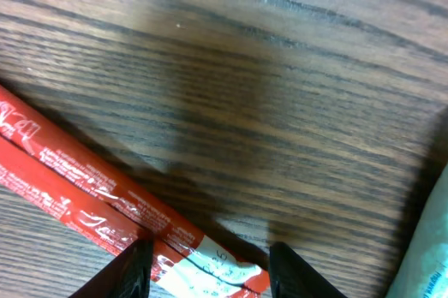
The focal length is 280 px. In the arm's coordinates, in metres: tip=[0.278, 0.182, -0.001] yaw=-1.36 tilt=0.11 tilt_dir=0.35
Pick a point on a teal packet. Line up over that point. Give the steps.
Teal packet: at (442, 277)
Where the gripper would land: (212, 252)
Gap right in the image: about 0.065 m
Gap up in the image: about 0.006 m (measured parallel to the ground, though from here the point appears below the landing spot)
Image right, in the arm's axes = (cos(yaw), sin(yaw)) = (cos(-1.36), sin(-1.36)) = (0.209, -0.978)
Image up, in the arm's axes = (-sin(yaw), cos(yaw)) = (0.978, 0.209)
Move = gap right * image right + gap up * image up = 0.065 * (0.209, -0.978) + 0.006 * (0.978, 0.209) = (0.019, -0.062) m
Target = tip + move = (0.278, 0.182) + (0.019, -0.062) = (0.297, 0.120) m
Length of the move = sqrt(0.019^2 + (-0.062)^2) = 0.065 m
Lined up already (within 0.02 m)? 0.065 >= 0.02, so no
